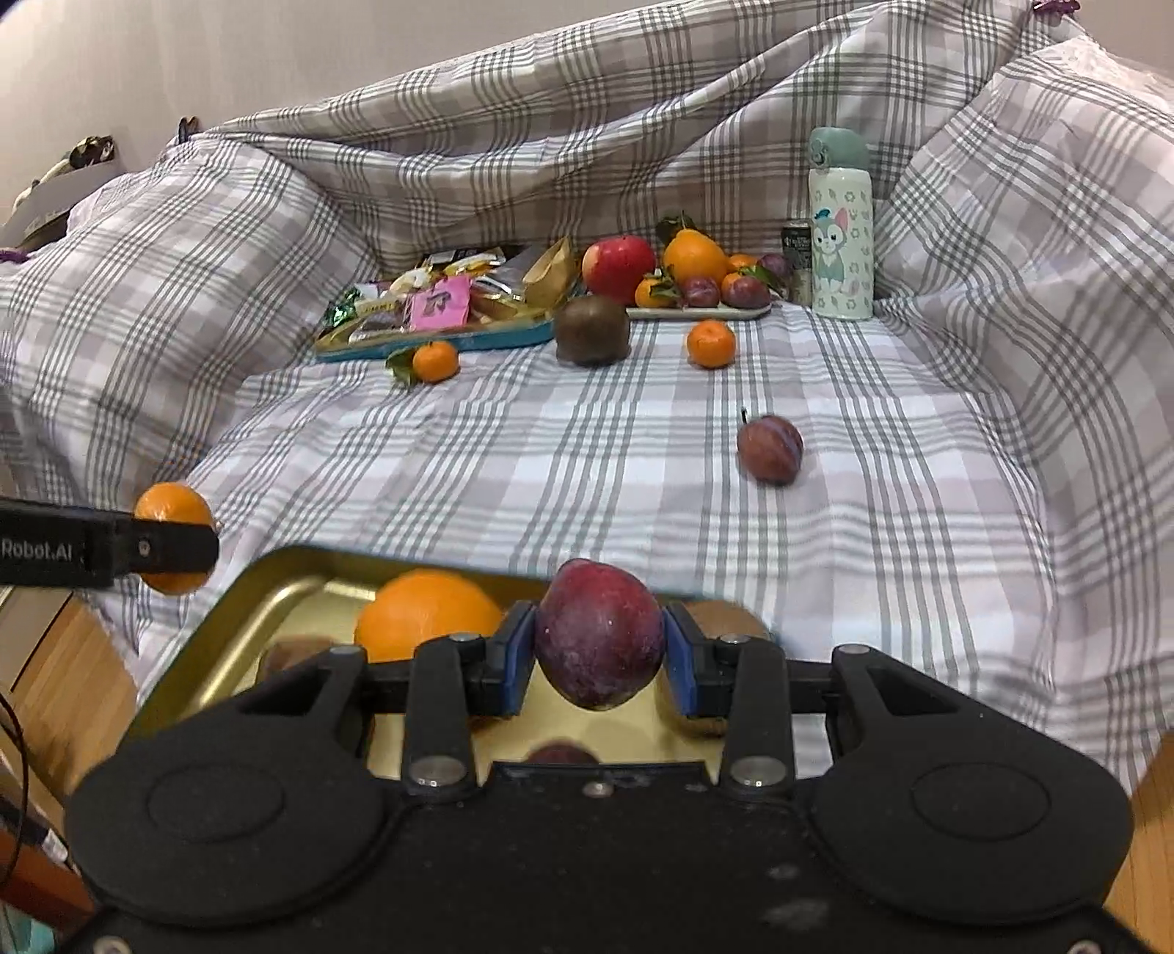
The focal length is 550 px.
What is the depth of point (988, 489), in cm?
27.6
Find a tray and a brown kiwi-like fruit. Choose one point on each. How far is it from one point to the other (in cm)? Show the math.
Tray: pixel (299, 591), depth: about 31.8 cm
Brown kiwi-like fruit: pixel (593, 329), depth: about 44.4 cm
Difference across the image: about 27.5 cm
Depth difference = 44.4 - 31.8 = 12.6 cm
Distance = sqrt(difference across the image^2 + depth difference^2) = sqrt(27.5^2 + 12.6^2) = 30.2 cm
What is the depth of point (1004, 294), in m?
0.273
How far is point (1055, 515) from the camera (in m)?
0.264
